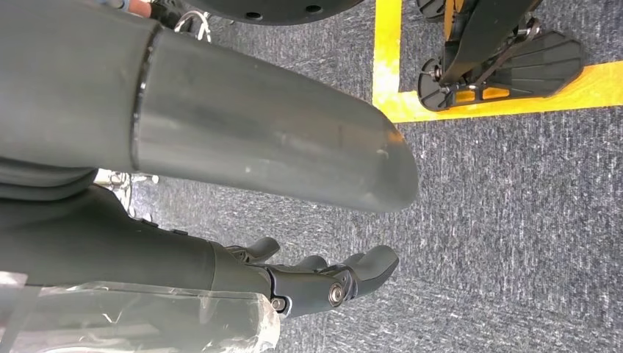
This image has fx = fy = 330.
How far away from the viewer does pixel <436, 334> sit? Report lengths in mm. 658
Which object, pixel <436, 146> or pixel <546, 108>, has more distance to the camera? pixel <436, 146>
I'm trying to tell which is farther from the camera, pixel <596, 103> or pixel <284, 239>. pixel <284, 239>
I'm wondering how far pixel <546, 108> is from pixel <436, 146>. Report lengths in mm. 192
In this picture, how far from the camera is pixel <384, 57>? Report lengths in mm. 739
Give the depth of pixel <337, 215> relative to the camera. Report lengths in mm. 817
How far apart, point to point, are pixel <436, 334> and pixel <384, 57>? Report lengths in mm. 598
